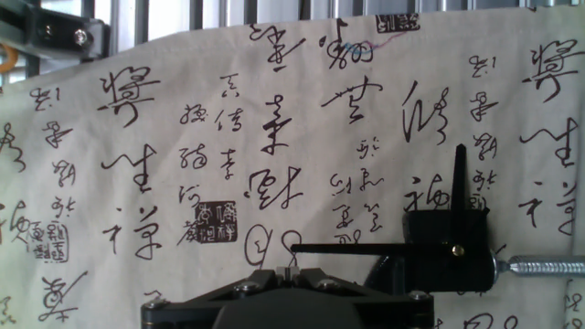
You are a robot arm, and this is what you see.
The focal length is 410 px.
1. is the surface at (311, 132) further away than 20 cm from cam
Yep.
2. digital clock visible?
Nope.
3. Say the depth of the clock. Give it in centimeters.
27.4 cm.
4. depth from camera for the surface at (449, 164)
Give it in centimeters.
29.9 cm.
